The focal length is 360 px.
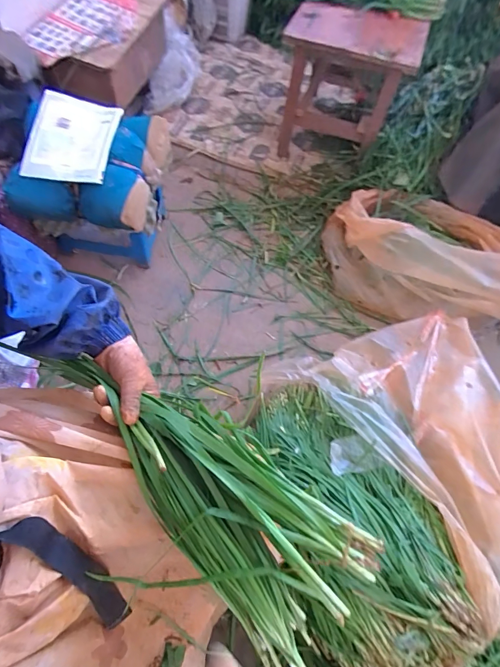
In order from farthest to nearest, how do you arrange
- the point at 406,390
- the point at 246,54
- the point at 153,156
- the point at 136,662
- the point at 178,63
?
the point at 246,54, the point at 178,63, the point at 153,156, the point at 406,390, the point at 136,662

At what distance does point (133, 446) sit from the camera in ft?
1.205

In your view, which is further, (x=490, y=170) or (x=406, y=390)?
(x=490, y=170)

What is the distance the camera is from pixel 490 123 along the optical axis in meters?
1.107

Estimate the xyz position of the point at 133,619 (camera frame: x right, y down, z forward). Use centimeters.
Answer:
(-15.0, 37.0, 40.1)

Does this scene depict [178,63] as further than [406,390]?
Yes

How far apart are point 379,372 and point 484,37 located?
1.412m

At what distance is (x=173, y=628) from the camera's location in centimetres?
41.1

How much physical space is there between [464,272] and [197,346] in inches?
27.92

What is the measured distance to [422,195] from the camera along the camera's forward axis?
120.2 cm

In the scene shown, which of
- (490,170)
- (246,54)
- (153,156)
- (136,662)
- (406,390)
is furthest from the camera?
(246,54)

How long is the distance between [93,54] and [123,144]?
1.349ft

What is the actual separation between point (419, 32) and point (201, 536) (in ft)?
4.530

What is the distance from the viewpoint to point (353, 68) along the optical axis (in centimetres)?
134.3

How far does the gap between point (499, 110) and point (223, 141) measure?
0.800 m

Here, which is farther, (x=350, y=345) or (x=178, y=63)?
(x=178, y=63)

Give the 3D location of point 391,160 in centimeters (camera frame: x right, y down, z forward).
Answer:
(42.1, -49.8, 121.2)

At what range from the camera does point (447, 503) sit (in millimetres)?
668

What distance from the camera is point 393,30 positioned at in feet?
3.814

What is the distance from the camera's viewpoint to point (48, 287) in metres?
0.370

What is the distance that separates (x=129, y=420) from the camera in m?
0.367

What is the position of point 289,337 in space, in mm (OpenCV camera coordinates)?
(107, 24, 1025)

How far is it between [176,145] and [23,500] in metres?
1.322
